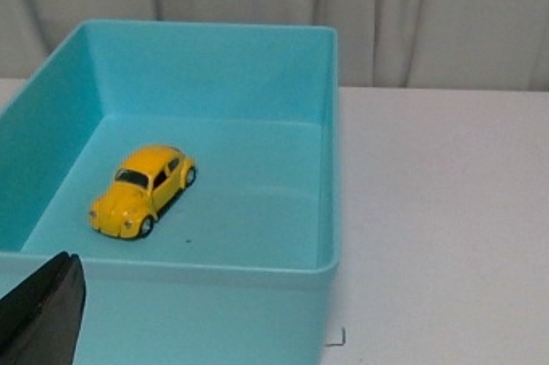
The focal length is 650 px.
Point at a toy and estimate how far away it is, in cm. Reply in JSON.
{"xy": [155, 173], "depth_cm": 47.7}
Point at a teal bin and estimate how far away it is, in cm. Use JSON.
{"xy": [55, 154], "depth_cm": 52.1}
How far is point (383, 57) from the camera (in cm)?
67.0
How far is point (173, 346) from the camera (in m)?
0.357
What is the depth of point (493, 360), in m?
0.397
